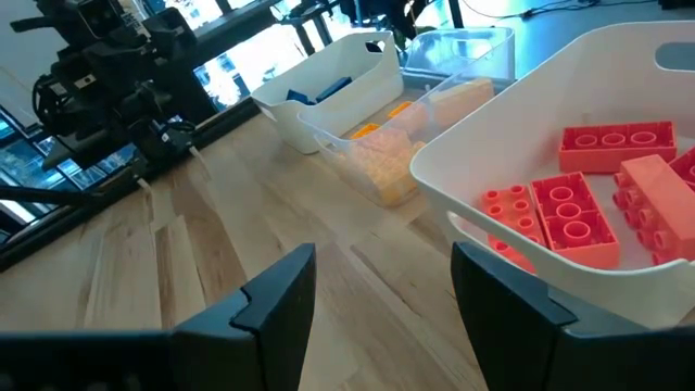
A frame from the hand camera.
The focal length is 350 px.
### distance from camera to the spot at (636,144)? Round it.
About 9 inches from the camera.

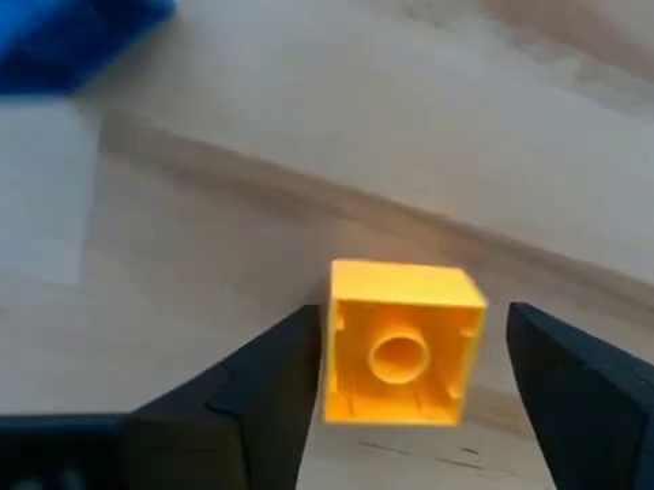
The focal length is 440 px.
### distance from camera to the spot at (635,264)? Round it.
About 4 inches from the camera.

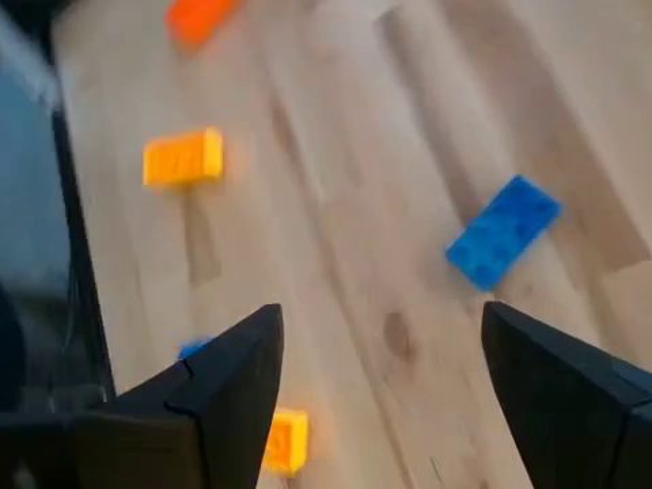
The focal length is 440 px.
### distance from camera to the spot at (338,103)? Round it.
About 13 inches from the camera.

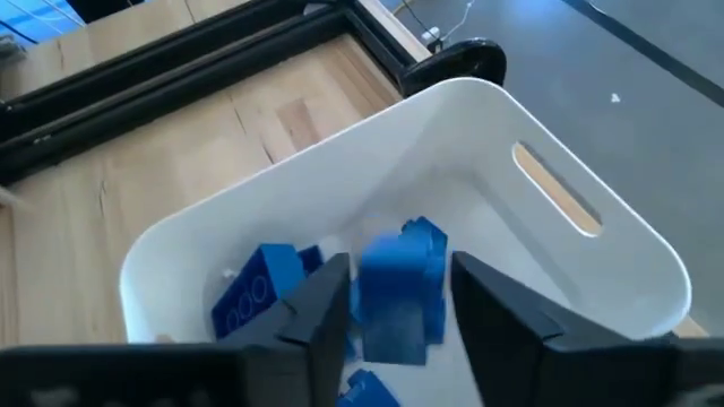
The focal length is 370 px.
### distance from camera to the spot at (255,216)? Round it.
About 8 inches from the camera.

